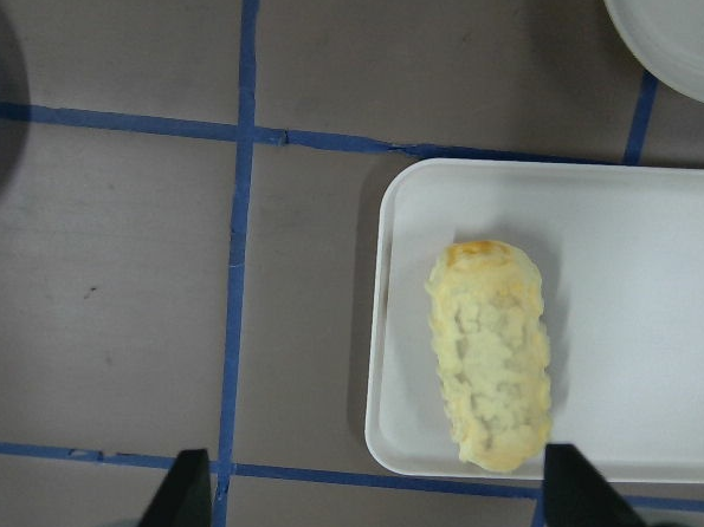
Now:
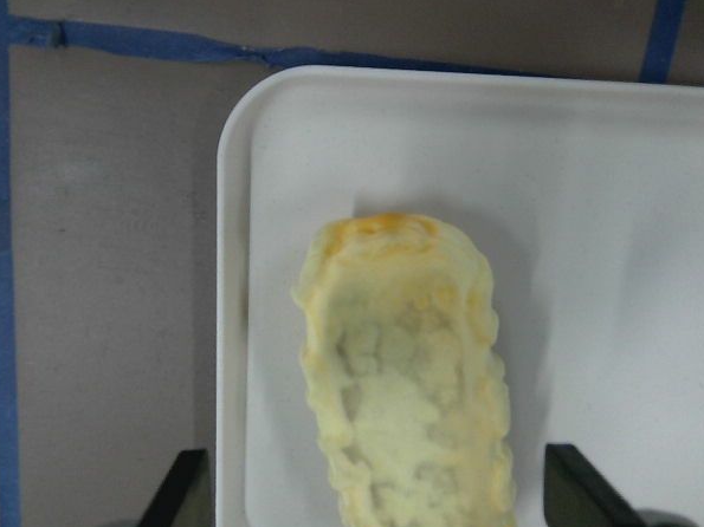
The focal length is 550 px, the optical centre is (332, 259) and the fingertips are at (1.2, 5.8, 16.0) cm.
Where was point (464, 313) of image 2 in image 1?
[527, 297]
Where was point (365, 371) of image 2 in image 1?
[470, 330]
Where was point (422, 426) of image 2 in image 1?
[502, 360]
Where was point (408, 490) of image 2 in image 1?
[492, 398]
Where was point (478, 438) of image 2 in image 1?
[533, 367]
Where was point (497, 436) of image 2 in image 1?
[543, 366]
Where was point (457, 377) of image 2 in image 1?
[522, 332]
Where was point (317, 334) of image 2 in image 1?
[442, 310]
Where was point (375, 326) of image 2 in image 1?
[477, 305]
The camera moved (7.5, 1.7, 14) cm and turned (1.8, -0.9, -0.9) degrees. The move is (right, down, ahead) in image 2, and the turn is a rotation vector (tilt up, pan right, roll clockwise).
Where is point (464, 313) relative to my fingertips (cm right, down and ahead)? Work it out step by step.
Same point in image 1: (527, 297)
Lens distortion: small
Without the rotation = (527, 297) rotated by (-1.8, 0.9, 0.9) degrees = (537, 318)
Parallax in x = 537 - 464 = 73 px
Pixels from centre = 537 - 332 = 205 px
Depth = (focal length × move right - pixels from centre × move ahead) / parallax = (550 × 7.5 - 205 × 14) / 73 = (4125 - 2870) / 73 = 1255 / 73 = 17.2 cm
Right of the camera = (x - centre x) × depth / focal length = (464 - 332) × 17.2 / 550 = 4.1 cm
Down from the camera = (y - centre y) × depth / focal length = (313 - 259) × 17.2 / 550 = 1.7 cm
From the fingertips = (right, down, depth) - fingertips = (4.1, 1.7, 17.2) - (1.2, 5.8, 16.0) = (2.9, -4.1, 1.2) cm
Between the fingers? no
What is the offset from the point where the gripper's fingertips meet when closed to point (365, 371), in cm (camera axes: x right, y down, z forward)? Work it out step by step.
Same point in image 1: (470, 330)
Lens distortion: small
Without the rotation = (470, 330) rotated by (-1.8, 0.9, 0.9) degrees = (479, 350)
Parallax in x = 479 - 365 = 114 px
Pixels from centre = 479 - 332 = 147 px
Depth = (focal length × move right - pixels from centre × move ahead) / parallax = (550 × 7.5 - 147 × 14) / 114 = (4125 - 2058) / 114 = 2067 / 114 = 18.1 cm
Right of the camera = (x - centre x) × depth / focal length = (365 - 332) × 18.1 / 550 = 1.1 cm
Down from the camera = (y - centre y) × depth / focal length = (371 - 259) × 18.1 / 550 = 3.7 cm
From the fingertips = (right, down, depth) - fingertips = (1.1, 3.7, 18.1) - (1.2, 5.8, 16.0) = (-0.1, -2.1, 2.1) cm
Between the fingers? no
